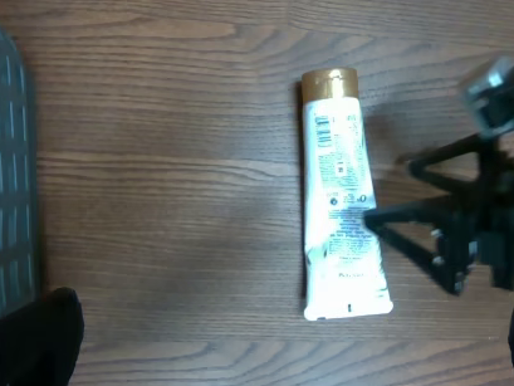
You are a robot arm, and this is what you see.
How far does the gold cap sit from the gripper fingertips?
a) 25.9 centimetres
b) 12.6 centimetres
a)

